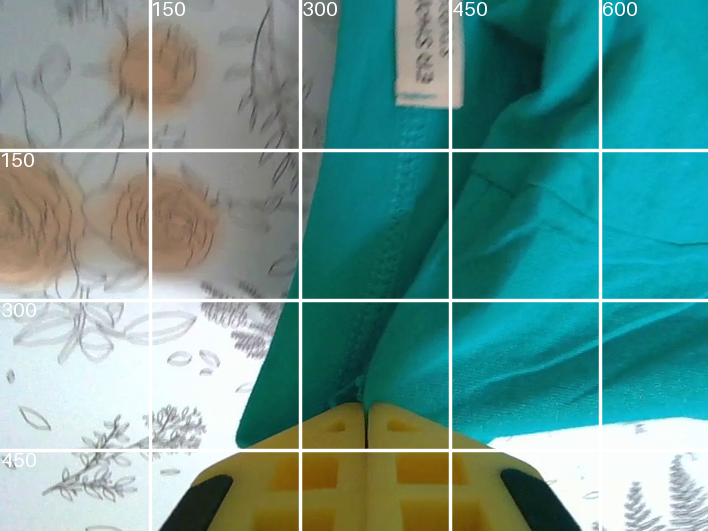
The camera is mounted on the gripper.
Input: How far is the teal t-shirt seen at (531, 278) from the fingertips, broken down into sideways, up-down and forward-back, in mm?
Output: 45 to the right / 18 up / 34 forward
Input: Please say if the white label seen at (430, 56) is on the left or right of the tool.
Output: right
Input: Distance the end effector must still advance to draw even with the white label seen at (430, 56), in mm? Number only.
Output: 51
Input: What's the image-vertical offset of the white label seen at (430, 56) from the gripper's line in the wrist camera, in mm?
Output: 72 up
